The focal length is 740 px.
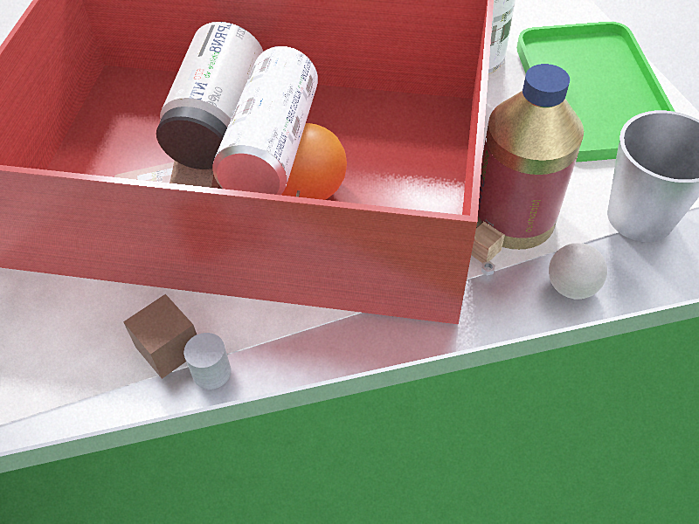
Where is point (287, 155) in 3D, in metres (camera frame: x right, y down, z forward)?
(-0.044, -0.075, 0.522)

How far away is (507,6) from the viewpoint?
0.678 m

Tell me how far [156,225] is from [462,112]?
322 mm

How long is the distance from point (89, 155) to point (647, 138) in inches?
18.95

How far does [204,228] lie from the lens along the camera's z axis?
0.518 meters

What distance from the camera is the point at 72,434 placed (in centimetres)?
51.7

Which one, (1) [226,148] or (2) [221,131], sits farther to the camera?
(2) [221,131]

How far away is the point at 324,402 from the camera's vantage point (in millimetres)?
1293

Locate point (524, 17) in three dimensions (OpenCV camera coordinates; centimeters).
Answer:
(18.7, -26.0, 79.4)

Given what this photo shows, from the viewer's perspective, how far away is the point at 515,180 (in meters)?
0.546

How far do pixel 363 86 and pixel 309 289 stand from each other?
0.839 feet

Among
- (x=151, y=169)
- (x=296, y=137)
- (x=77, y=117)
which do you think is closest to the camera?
(x=296, y=137)

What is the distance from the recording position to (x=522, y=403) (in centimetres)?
128.5

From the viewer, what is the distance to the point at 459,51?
673 mm

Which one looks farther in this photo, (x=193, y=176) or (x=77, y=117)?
(x=77, y=117)

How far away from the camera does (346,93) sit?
0.721 metres

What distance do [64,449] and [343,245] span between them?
0.799 feet

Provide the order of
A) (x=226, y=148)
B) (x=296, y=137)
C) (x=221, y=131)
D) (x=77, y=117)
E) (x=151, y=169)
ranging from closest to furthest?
(x=226, y=148) → (x=296, y=137) → (x=221, y=131) → (x=151, y=169) → (x=77, y=117)

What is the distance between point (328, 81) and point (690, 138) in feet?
1.084

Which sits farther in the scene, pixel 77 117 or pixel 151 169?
pixel 77 117

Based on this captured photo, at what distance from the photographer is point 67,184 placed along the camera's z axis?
504 mm

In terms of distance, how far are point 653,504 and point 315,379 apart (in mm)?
865

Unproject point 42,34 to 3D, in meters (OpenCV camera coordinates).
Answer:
(-0.262, -0.194, 0.634)
